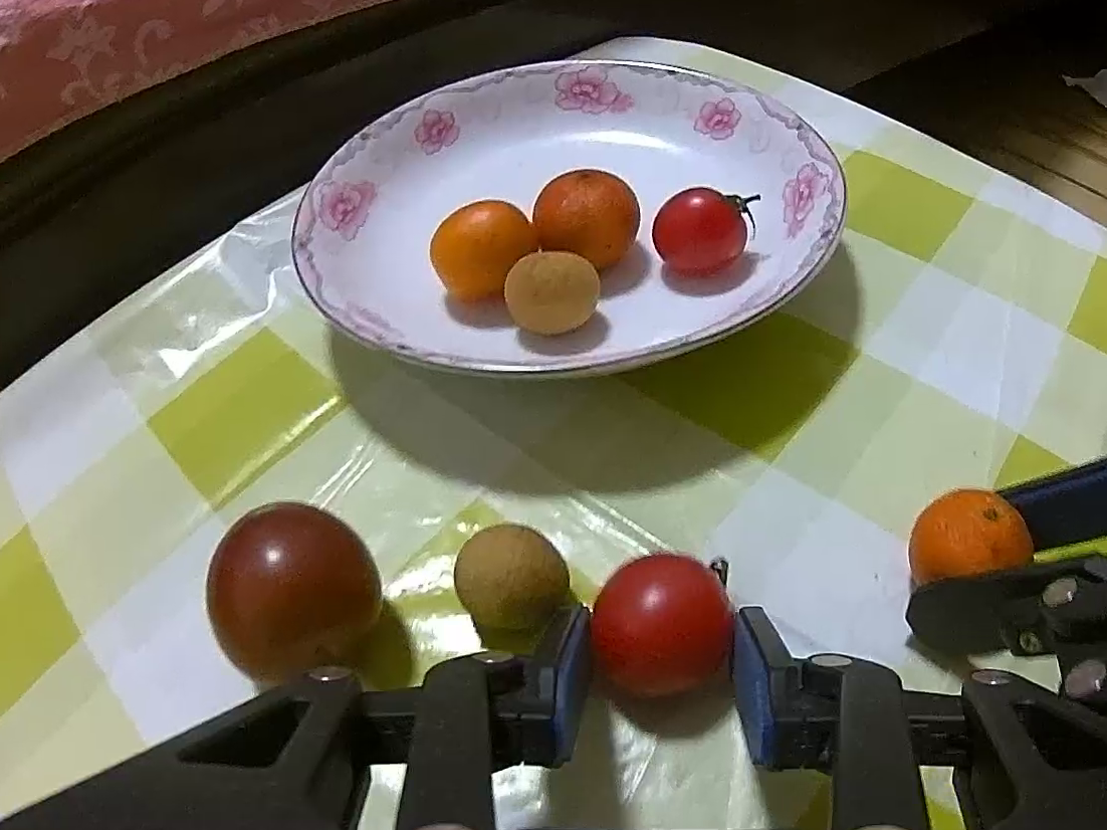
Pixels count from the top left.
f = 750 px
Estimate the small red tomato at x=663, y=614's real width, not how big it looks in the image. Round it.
approx. 3 centimeters
